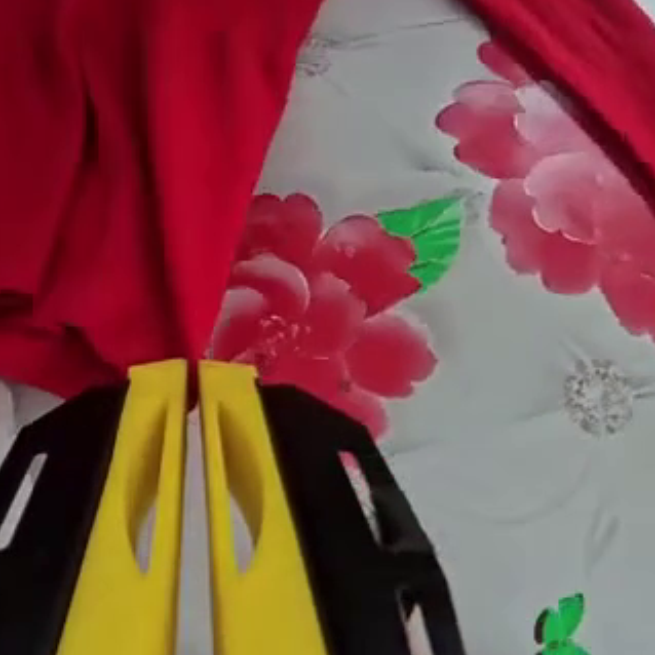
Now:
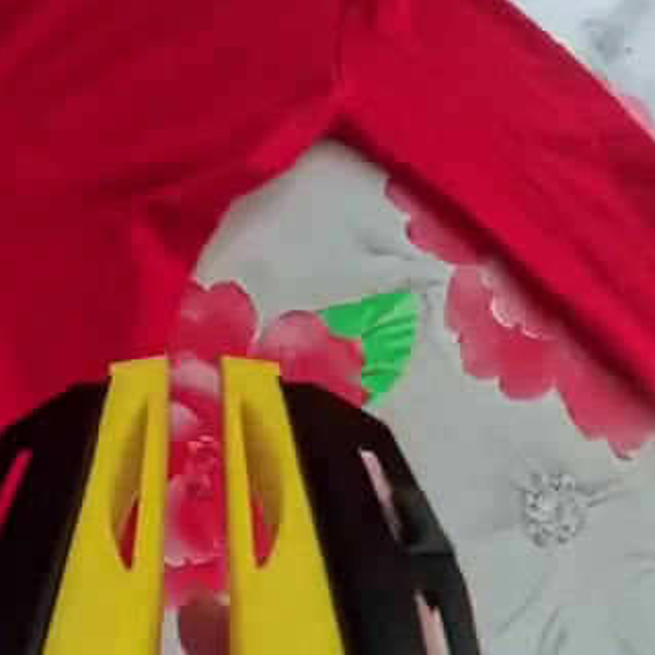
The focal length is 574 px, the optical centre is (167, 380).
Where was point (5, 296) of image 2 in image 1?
[112, 202]
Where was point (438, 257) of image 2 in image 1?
[482, 172]
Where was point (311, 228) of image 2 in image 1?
[370, 150]
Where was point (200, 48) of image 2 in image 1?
[278, 15]
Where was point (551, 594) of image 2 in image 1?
[600, 481]
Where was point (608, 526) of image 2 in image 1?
out of view
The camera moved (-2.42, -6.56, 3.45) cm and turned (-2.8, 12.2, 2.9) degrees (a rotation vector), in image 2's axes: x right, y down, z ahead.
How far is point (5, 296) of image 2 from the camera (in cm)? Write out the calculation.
Same point in image 1: (112, 202)
Lens distortion: small
Without the rotation = (112, 202) rotated by (2.8, -12.2, -2.9) degrees = (-28, 168)
Parallax in y = 168 − 296 = -128 px
Pixels from centre = 168 − 380 = -212 px
Depth = (focal length × move down − pixels from centre × move ahead) ÷ parallax = (574 × (-6.56) − (-212) × 3.45) ÷ (-128) = (-3765.44 − (-731.4)) ÷ (-128) = -3034.04 ÷ (-128) = 23.7 cm
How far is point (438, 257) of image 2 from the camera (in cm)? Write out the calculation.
Same point in image 1: (482, 172)
Lens distortion: too large to triangulate
Depth by eye ≈ 22.8 cm
